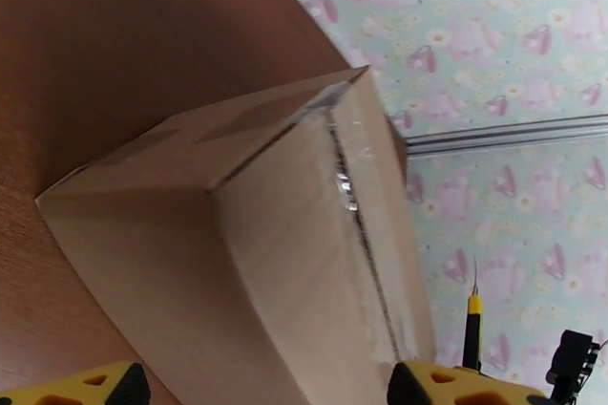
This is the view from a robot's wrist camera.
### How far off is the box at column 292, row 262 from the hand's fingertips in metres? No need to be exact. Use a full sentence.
The straight-line distance between the gripper tips and the box at column 292, row 262 is 0.05 m.

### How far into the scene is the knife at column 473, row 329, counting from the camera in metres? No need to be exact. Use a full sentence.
In camera coordinates, the knife at column 473, row 329 has a depth of 0.31 m.

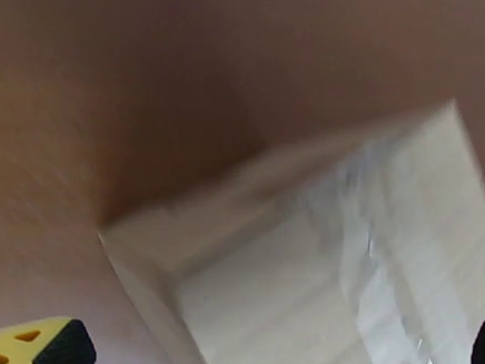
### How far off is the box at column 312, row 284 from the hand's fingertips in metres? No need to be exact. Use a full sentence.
The straight-line distance between the gripper tips and the box at column 312, row 284 is 0.05 m.

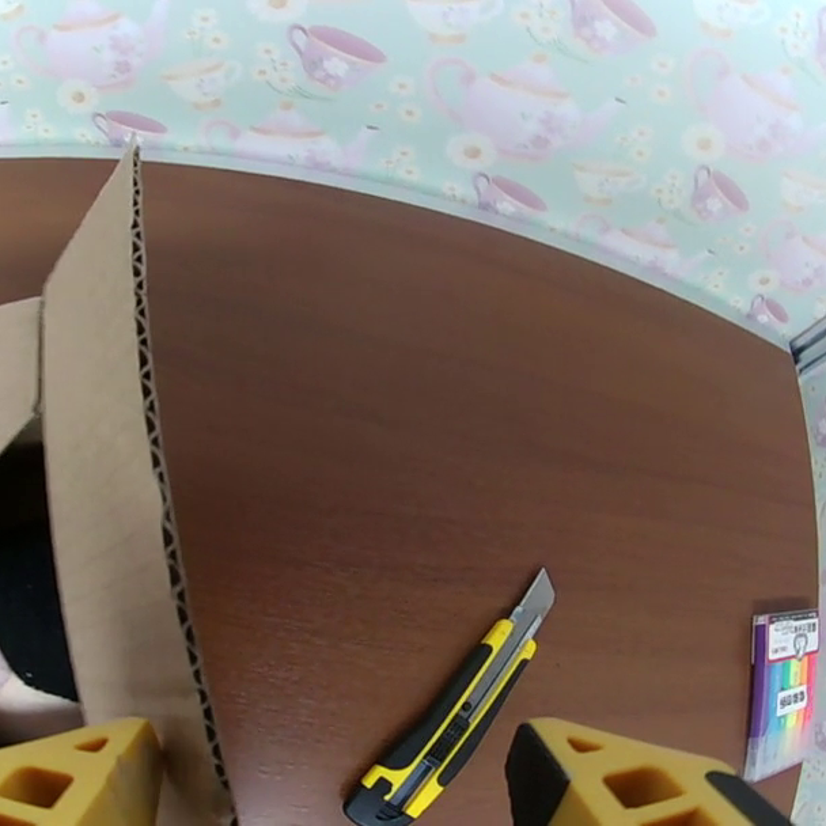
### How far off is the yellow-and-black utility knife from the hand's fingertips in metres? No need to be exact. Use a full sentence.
The straight-line distance between the gripper tips and the yellow-and-black utility knife is 0.22 m.

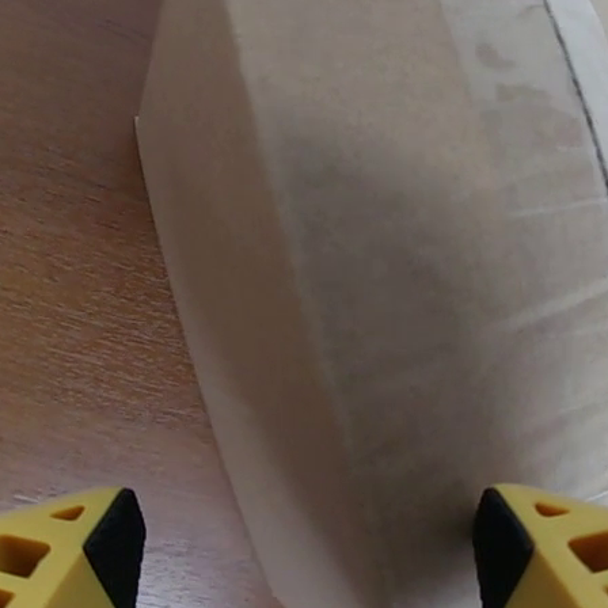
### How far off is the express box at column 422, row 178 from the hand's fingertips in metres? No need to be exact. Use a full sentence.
The straight-line distance between the gripper tips and the express box at column 422, row 178 is 0.06 m.

